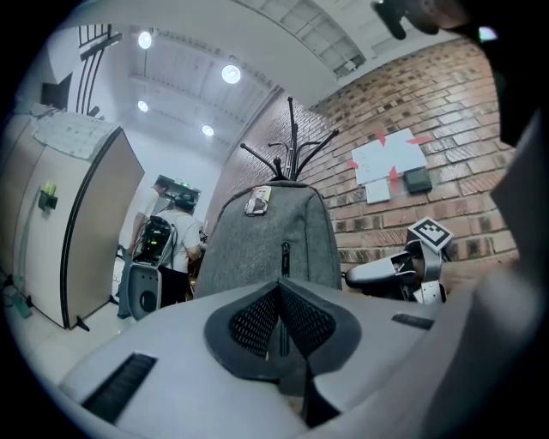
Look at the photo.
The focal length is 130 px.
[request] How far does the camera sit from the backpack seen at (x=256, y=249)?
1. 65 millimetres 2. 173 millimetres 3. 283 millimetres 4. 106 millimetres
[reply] 2. 173 millimetres
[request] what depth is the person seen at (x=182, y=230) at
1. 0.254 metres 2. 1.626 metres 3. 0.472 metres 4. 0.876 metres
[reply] 4. 0.876 metres
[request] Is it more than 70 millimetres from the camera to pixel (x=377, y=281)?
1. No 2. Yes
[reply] 2. Yes
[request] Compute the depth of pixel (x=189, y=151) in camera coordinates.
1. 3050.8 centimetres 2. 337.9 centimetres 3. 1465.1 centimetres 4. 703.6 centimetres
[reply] 2. 337.9 centimetres
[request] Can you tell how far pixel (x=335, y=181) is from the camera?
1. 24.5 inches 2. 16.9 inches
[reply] 1. 24.5 inches
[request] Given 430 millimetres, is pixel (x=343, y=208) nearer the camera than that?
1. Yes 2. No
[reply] 2. No
